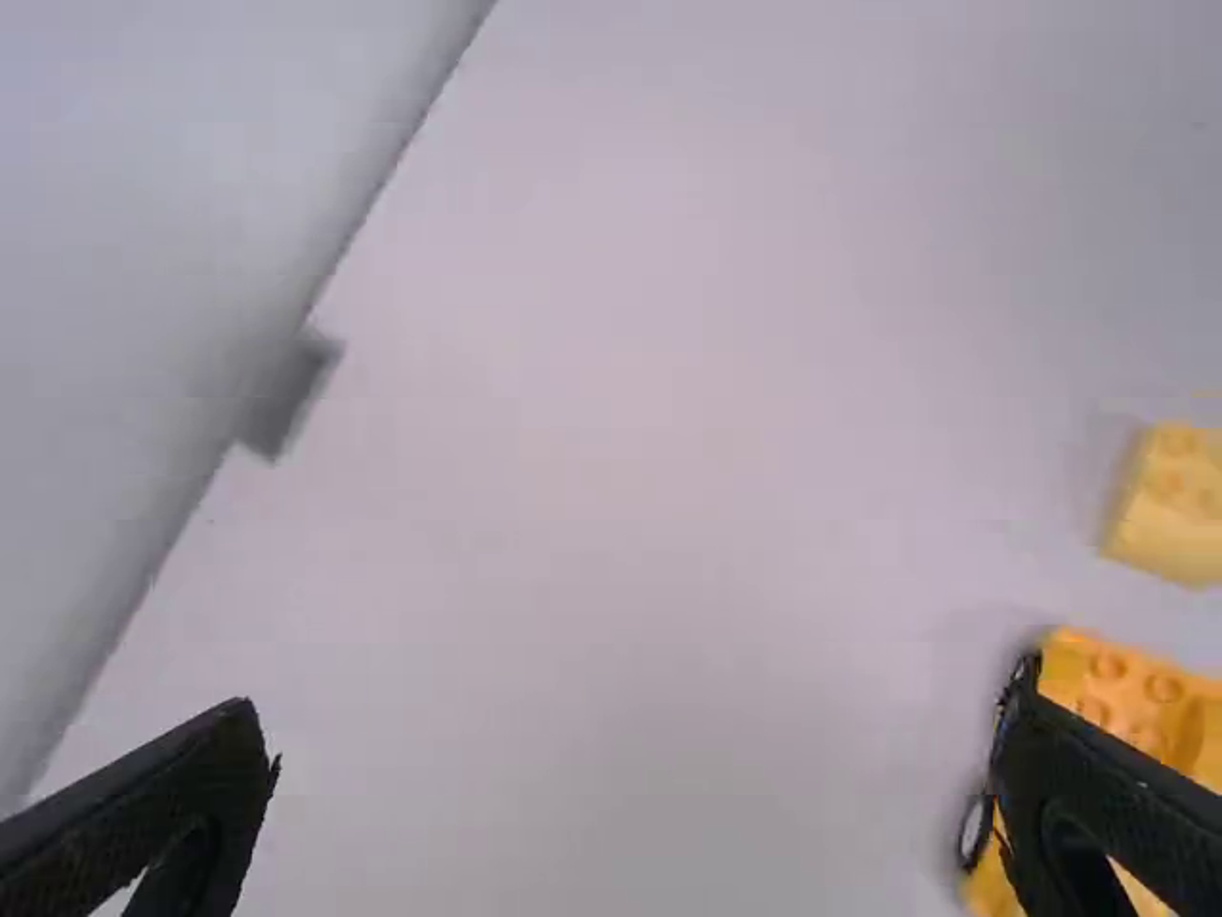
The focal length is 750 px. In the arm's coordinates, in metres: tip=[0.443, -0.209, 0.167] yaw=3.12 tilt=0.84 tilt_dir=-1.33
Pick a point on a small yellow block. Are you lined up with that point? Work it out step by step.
Small yellow block: at (1169, 505)
Spot straight below the gripper: (783, 731)
Gap right in the image ≈ 0.134 m
Gap up in the image ≈ 0.069 m
Image right, in the arm's axes = (cos(yaw), sin(yaw)) = (cos(3.12), sin(3.12)) = (-1.000, 0.022)
Image up, in the arm's axes = (-sin(yaw), cos(yaw)) = (-0.022, -1.000)
Move = gap right · image right + gap up · image up = 0.134 · (-1.000, 0.022) + 0.069 · (-0.022, -1.000) = (-0.136, -0.066) m
Goal = tip + move = (0.443, -0.209) + (-0.136, -0.066) = (0.307, -0.275) m
Length of the move = √((-0.136)² + (-0.066)²) = 0.151 m
Lined up (within 0.02 m)? 0.151 ≥ 0.02, so no
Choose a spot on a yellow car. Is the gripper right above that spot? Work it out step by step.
Yellow car: at (1127, 698)
Spot straight below the gripper: (783, 731)
Gap right in the image ≈ 0.108 m
Gap up in the image ≈ 0.008 m
Image right, in the arm's axes = (cos(yaw), sin(yaw)) = (cos(3.12), sin(3.12)) = (-1.000, 0.022)
Image up, in the arm's axes = (-sin(yaw), cos(yaw)) = (-0.022, -1.000)
Move = gap right · image right + gap up · image up = 0.108 · (-1.000, 0.022) + 0.008 · (-0.022, -1.000) = (-0.108, -0.006) m
Goal = tip + move = (0.443, -0.209) + (-0.108, -0.006) = (0.335, -0.215) m
Length of the move = √((-0.108)² + (-0.006)²) = 0.108 m
Lined up (within 0.02 m)? 0.108 ≥ 0.02, so no
